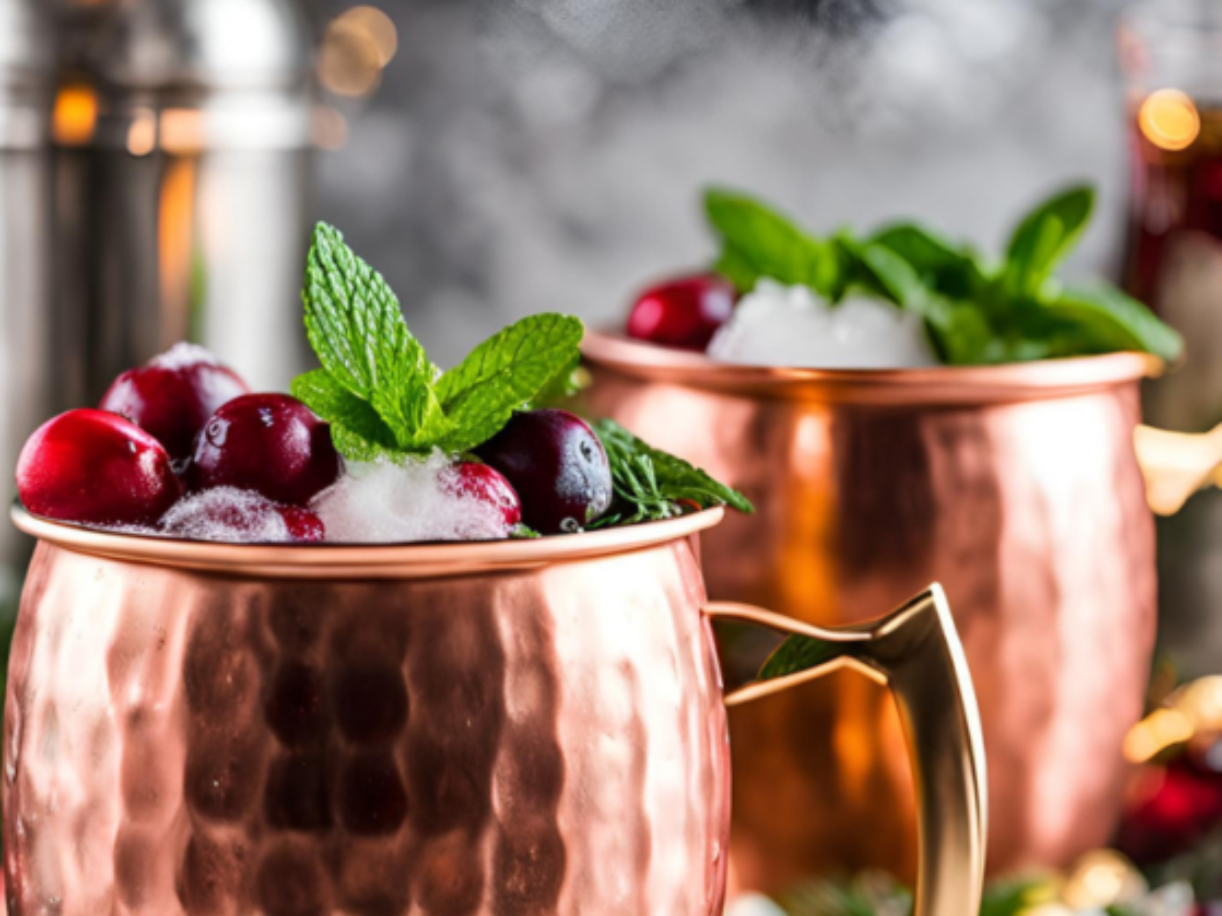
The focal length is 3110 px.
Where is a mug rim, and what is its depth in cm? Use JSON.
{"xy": [363, 556], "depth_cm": 38.6}
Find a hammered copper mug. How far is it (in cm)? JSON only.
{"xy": [418, 853], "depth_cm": 39.2}
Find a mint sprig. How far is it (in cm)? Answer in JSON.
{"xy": [403, 372], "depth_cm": 41.0}
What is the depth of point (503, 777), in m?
0.393
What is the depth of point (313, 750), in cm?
39.0
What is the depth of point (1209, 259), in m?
0.588
